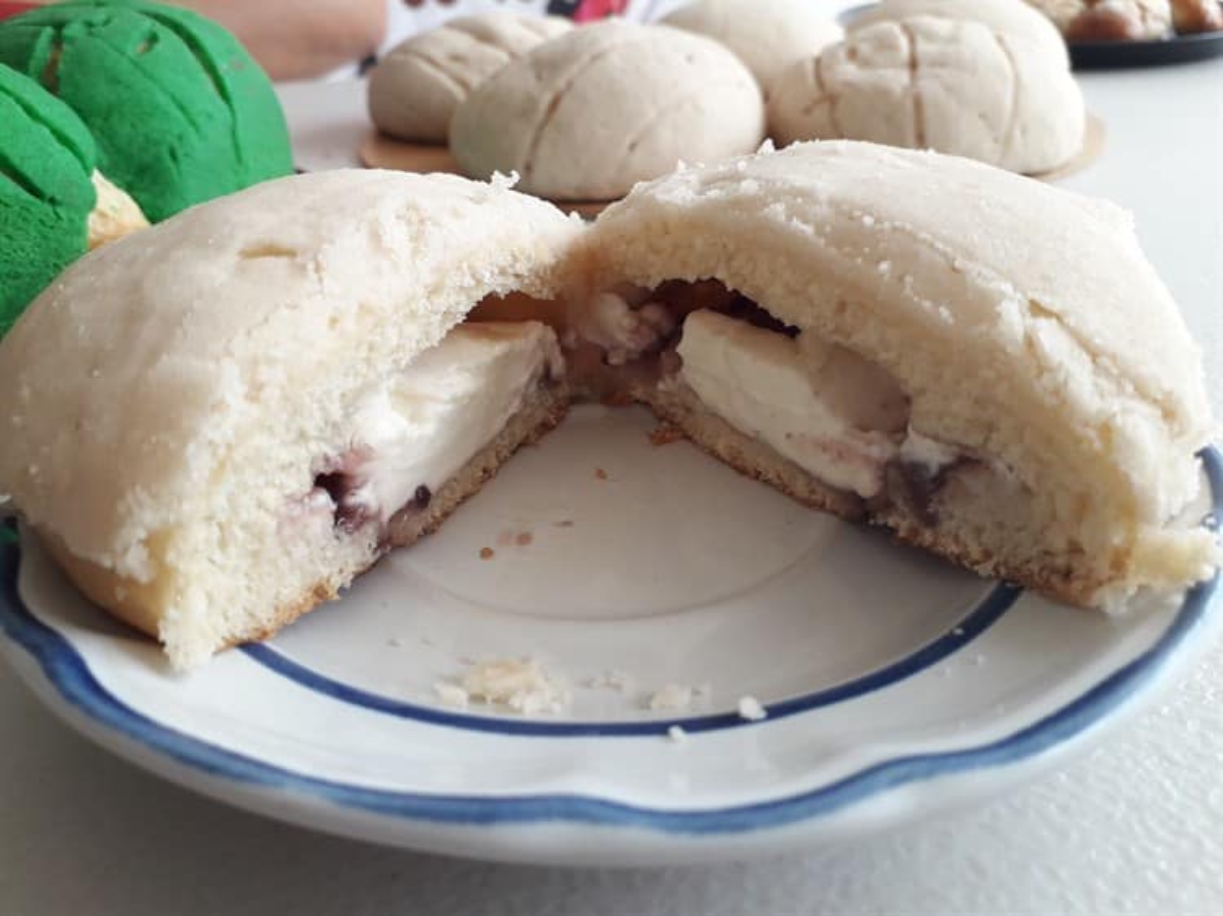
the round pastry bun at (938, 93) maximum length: 8.9 cm
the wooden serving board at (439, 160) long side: 23.3 cm
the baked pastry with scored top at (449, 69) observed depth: 56.6 cm
